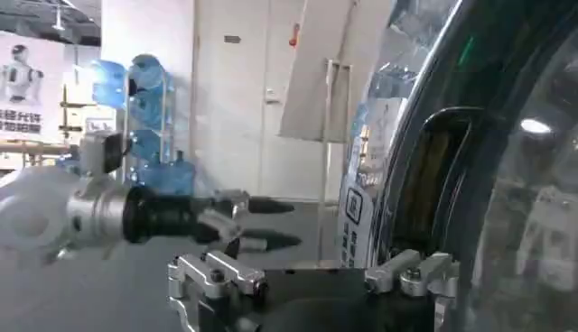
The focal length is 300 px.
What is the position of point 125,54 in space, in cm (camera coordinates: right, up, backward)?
(-91.0, 64.0, -161.8)

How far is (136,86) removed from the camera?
153.9 centimetres

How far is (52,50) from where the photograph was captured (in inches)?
57.83

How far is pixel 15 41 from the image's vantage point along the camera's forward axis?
141.6 centimetres

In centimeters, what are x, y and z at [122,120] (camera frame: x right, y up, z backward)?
(-88.3, 26.7, -154.2)

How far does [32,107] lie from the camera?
1447mm

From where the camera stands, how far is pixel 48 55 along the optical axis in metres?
1.463

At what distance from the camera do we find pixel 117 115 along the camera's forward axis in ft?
5.037

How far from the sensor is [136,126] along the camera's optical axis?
1550mm

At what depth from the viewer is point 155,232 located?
30.7 centimetres

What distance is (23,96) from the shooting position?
4.703 feet

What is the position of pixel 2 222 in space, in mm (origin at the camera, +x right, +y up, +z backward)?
(-259, -45, -264)

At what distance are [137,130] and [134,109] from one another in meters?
0.108
